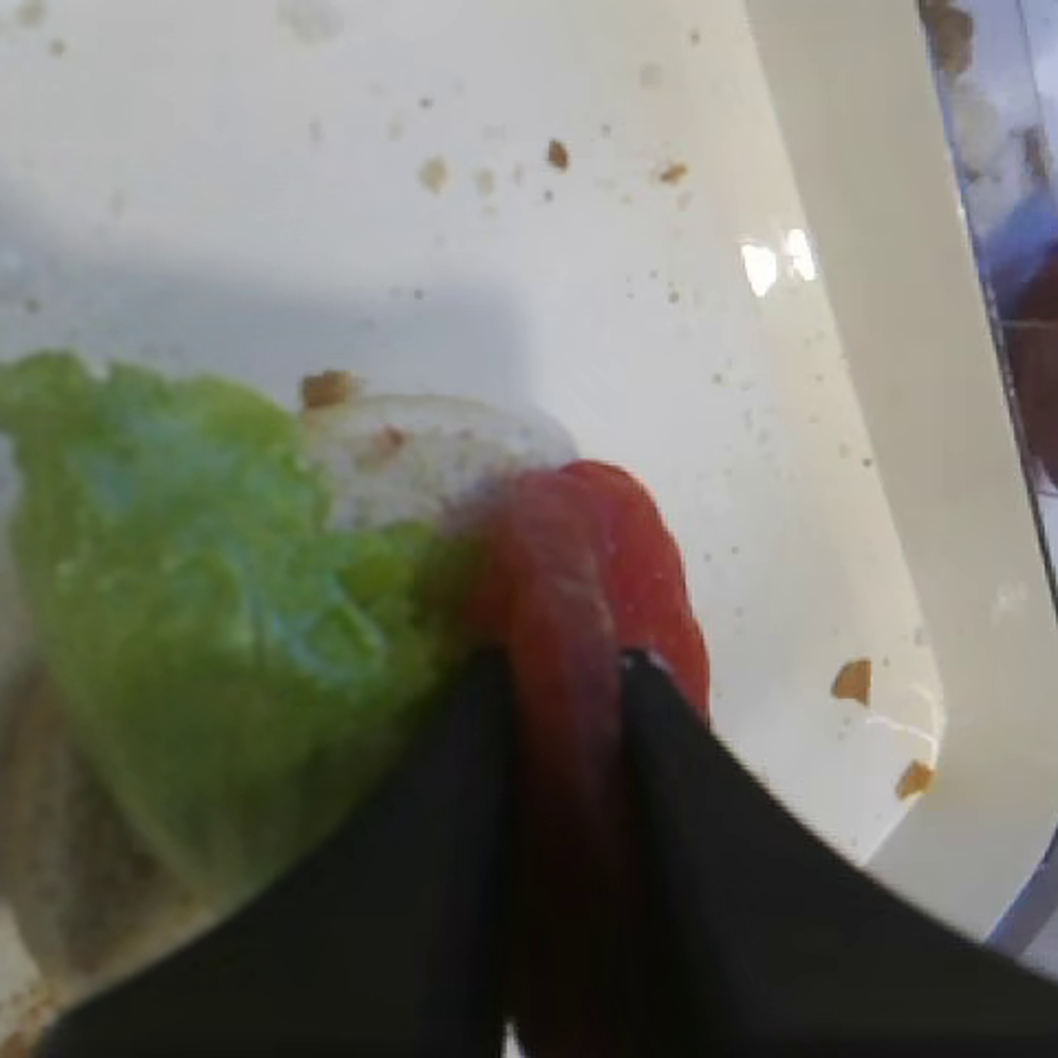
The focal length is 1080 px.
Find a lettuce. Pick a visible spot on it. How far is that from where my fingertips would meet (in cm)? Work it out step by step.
Where the fingertips would meet: at (567, 727), depth ≈ 12.1 cm
Lettuce: at (203, 598), depth ≈ 10.3 cm
Forward = object depth − fingertip depth = 10.3 − 12.1 = -1.8 cm
Right of the fingertips ≈ -3.5 cm
Down from the fingertips ≈ -1.7 cm
Distance = √(forward² + right² + down²) = √((-1.8)² + (-3.5)² + (-1.7)²) = 4.3 cm
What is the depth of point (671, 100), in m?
0.162
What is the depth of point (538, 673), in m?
0.108
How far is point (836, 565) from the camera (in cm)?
20.0
